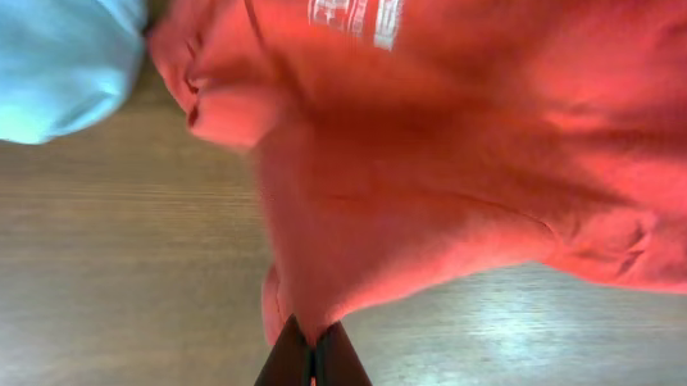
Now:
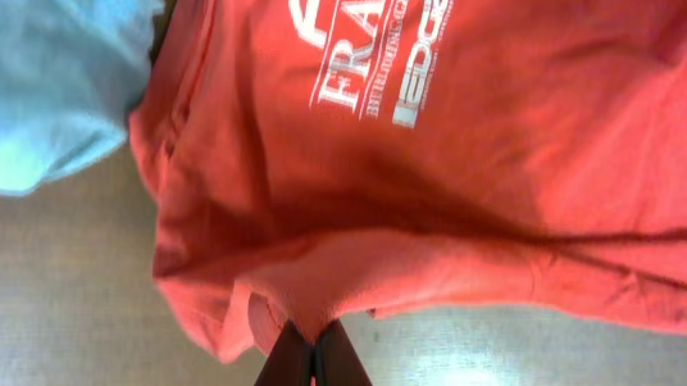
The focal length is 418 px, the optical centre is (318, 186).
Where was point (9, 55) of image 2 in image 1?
[32, 15]
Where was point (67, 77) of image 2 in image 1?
[75, 38]
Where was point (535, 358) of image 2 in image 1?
[490, 299]
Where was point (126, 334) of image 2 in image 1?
[122, 281]
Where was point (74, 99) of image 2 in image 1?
[81, 58]
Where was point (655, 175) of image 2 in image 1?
[575, 128]
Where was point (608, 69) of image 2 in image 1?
[526, 41]
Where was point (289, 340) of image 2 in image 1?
on the gripper
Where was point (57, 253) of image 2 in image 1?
[59, 208]
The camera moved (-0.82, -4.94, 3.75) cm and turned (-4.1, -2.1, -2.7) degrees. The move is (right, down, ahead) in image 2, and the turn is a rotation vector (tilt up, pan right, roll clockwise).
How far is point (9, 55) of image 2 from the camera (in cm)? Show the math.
Same point in image 1: (32, 15)
Lens distortion: small
Without the rotation = (32, 15) rotated by (4.1, 2.1, 2.7) degrees = (54, -30)
Disparity in y = -30 - 55 = -85 px
Pixels from centre = -30 - 186 = -216 px
Depth = (focal length * move down - pixels from centre * move ahead) / disparity = (418 * (-4.94) - (-216) * 3.75) / (-85) = (-2064.92 - (-810)) / (-85) = -1254.92 / (-85) = 14.8 cm
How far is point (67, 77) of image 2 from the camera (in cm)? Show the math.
Same point in image 1: (75, 38)
Lens distortion: small
Without the rotation = (75, 38) rotated by (4.1, 2.1, 2.7) degrees = (96, -4)
Disparity in y = -4 - 77 = -81 px
Pixels from centre = -4 - 186 = -190 px
Depth = (focal length * move down - pixels from centre * move ahead) / disparity = (418 * (-4.94) - (-190) * 3.75) / (-81) = (-2064.92 - (-712.5)) / (-81) = -1352.42 / (-81) = 16.7 cm
